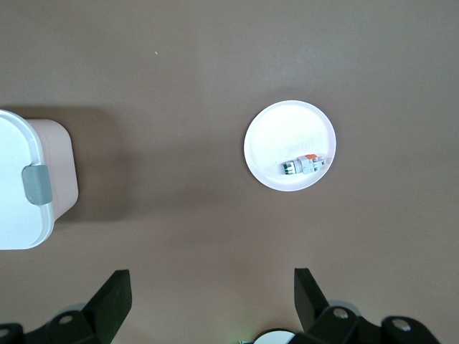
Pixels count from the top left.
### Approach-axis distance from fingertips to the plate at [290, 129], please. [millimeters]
413mm

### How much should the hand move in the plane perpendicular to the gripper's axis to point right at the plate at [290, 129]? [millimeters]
right: 136mm; up: 101mm

